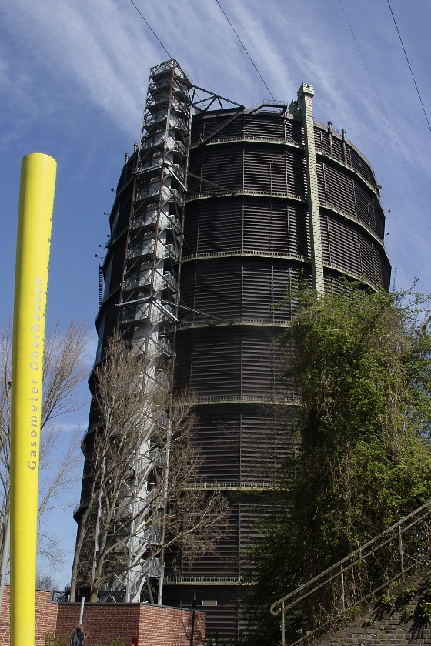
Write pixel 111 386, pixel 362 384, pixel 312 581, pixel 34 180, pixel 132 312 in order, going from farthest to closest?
pixel 132 312, pixel 111 386, pixel 362 384, pixel 312 581, pixel 34 180

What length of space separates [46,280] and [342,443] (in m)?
6.09

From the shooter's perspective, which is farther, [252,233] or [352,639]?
[252,233]

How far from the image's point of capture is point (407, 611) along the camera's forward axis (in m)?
8.29

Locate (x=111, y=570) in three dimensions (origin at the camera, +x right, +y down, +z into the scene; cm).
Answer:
(-307, 735, 1892)

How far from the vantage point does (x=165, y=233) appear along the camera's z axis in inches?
1063

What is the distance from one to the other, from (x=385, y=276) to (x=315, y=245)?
7248 millimetres

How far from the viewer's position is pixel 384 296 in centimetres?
1282

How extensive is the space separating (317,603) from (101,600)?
11.8m

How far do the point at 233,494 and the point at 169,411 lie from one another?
3501 millimetres

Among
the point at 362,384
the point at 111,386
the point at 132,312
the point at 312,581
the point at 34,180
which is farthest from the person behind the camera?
the point at 132,312

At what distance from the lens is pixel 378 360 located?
1190 centimetres

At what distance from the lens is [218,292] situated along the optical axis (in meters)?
25.3

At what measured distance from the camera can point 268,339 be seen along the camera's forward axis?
24.1m

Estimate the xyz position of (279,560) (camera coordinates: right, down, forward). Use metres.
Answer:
(1.32, 4.87, 13.10)

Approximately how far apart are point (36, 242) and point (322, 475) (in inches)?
251

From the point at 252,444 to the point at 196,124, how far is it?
15846 millimetres

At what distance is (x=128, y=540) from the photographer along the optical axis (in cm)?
1943

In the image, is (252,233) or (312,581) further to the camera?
(252,233)

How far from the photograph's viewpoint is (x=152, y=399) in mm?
20382

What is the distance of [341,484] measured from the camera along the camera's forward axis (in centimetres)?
1069

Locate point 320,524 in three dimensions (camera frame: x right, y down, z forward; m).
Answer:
(1.79, 3.43, 10.86)
